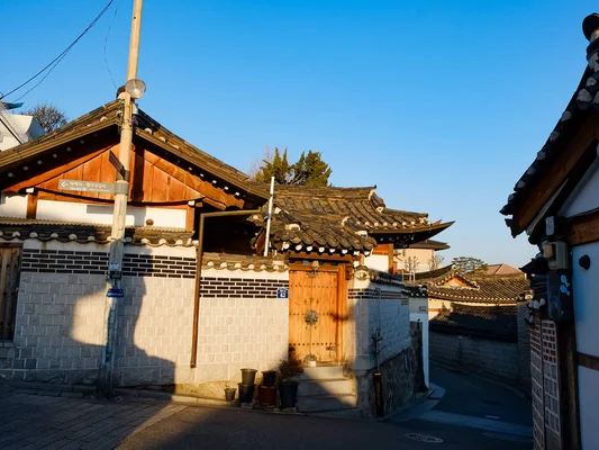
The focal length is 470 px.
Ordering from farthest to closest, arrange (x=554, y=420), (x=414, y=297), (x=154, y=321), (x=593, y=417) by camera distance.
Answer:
(x=414, y=297) > (x=154, y=321) > (x=554, y=420) > (x=593, y=417)

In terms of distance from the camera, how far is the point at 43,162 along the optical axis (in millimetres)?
10450

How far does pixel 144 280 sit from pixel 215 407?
271 cm

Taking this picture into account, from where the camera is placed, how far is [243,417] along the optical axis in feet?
26.3

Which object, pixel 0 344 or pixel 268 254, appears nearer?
pixel 0 344

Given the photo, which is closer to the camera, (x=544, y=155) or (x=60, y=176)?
(x=544, y=155)

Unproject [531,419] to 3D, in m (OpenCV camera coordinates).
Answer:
(7.56, 6.33, 15.20)

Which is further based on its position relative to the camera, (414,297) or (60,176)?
(414,297)

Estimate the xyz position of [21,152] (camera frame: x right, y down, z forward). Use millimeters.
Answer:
(-5656, -1477, 9748)

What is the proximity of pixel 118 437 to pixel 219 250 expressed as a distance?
7.54 metres

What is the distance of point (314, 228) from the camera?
1157 cm

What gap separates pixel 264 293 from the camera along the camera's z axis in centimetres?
1026

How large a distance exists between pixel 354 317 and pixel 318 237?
7.04 feet

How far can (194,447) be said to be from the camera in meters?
6.12

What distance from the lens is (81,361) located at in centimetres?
847

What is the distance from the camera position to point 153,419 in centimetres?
713

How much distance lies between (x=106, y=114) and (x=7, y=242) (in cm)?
397

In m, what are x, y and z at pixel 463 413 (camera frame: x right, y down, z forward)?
(5.55, 6.37, 15.79)

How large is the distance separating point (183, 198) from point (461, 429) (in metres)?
8.53

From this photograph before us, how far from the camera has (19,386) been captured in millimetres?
7964

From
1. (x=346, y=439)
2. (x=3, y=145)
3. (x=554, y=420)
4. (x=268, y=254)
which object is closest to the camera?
(x=554, y=420)

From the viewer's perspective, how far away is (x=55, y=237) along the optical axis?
28.3 feet

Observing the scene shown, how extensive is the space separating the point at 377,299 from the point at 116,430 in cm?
739
